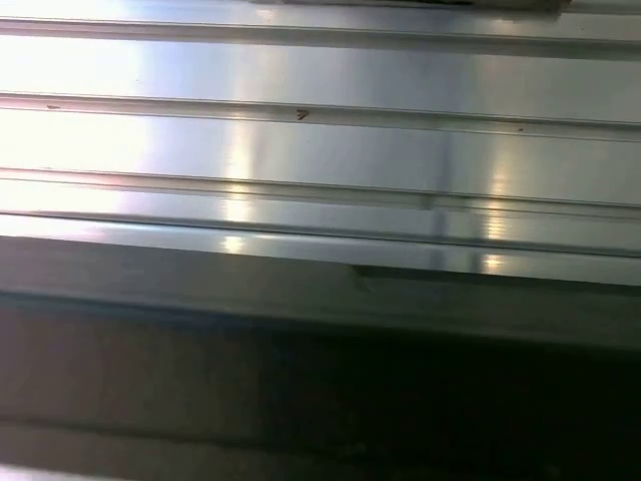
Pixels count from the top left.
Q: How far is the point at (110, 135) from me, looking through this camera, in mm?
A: 222mm
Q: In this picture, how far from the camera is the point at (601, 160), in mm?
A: 209mm
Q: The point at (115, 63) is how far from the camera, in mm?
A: 213mm
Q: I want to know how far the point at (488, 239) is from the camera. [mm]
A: 218mm
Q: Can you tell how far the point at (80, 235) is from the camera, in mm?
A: 233mm
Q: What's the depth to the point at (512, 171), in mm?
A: 213mm
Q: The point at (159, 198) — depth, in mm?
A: 229mm
